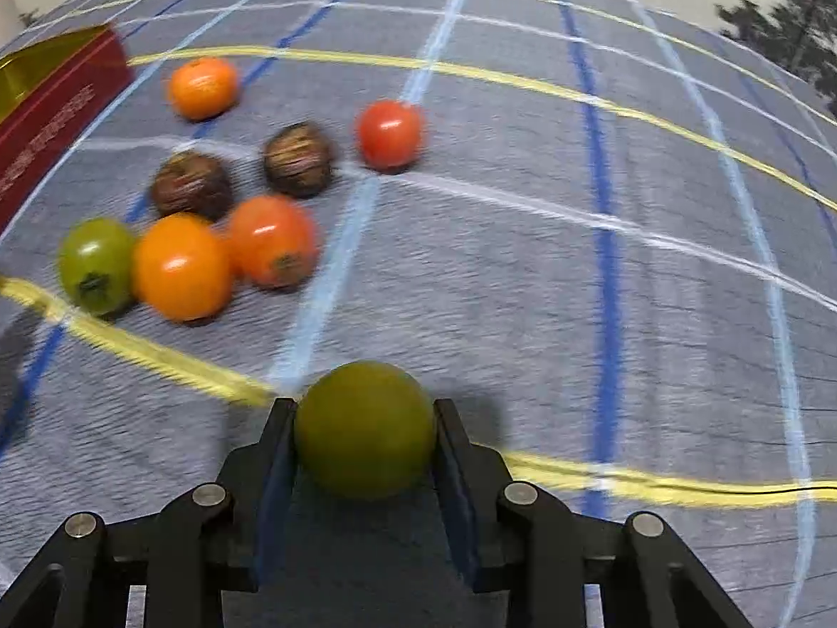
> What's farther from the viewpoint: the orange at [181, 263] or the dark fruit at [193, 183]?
the dark fruit
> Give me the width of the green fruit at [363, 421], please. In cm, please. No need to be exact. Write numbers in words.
three centimetres
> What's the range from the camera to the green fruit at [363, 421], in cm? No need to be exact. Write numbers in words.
nine centimetres
